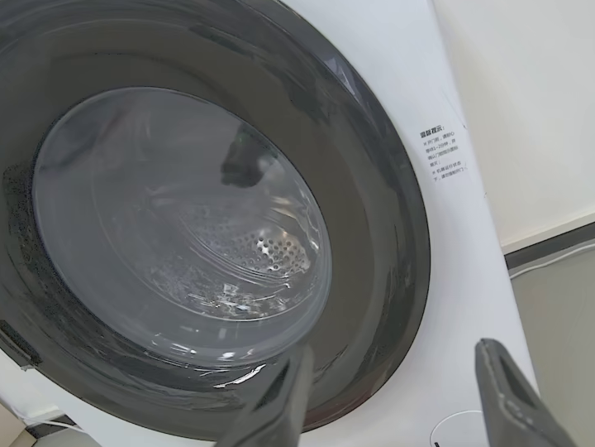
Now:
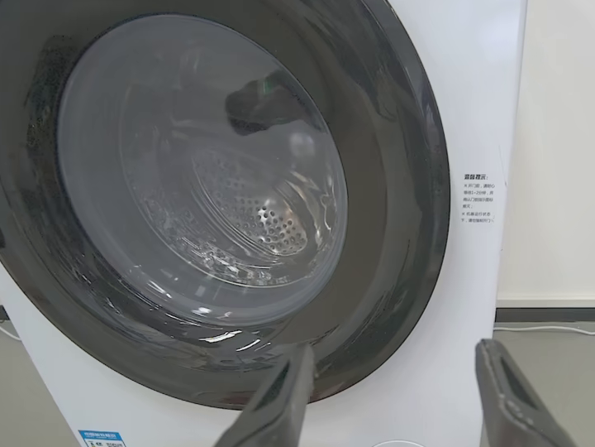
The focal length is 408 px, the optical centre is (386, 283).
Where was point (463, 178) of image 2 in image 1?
[419, 137]
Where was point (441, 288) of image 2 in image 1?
[442, 253]
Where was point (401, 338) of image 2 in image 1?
[420, 314]
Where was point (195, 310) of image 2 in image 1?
[220, 357]
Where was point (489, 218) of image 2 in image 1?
[461, 166]
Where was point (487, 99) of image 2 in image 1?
[410, 53]
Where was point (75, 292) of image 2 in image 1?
[118, 378]
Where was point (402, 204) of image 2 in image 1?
[368, 187]
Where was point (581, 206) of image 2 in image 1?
[569, 118]
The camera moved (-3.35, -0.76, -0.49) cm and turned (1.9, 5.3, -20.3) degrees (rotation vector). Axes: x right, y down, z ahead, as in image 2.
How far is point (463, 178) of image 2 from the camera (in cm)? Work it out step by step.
Same point in image 1: (419, 137)
Lens distortion: small
Without the rotation = (419, 137) rotated by (-1.9, -5.3, 20.3) degrees = (427, 167)
Disparity in x = 427 − 463 = -36 px
Pixels from centre = 427 − 386 = 41 px
Depth = (focal length × move right − pixels from centre × move ahead) / disparity = (408 × (-3.35) − 41 × (-0.49)) / (-36) = (-1366.8 − (-20.09)) / (-36) = -1346.71 / (-36) = 37.4 cm
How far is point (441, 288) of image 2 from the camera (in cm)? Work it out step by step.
Same point in image 1: (442, 253)
Lens distortion: small
Without the rotation = (442, 253) rotated by (-1.9, -5.3, 20.3) degrees = (409, 281)
Disparity in x = 409 − 441 = -32 px
Pixels from centre = 409 − 386 = 23 px
Depth = (focal length × move right − pixels from centre × move ahead) / disparity = (408 × (-3.35) − 23 × (-0.49)) / (-32) = (-1366.8 − (-11.27)) / (-32) = -1355.53 / (-32) = 42.4 cm
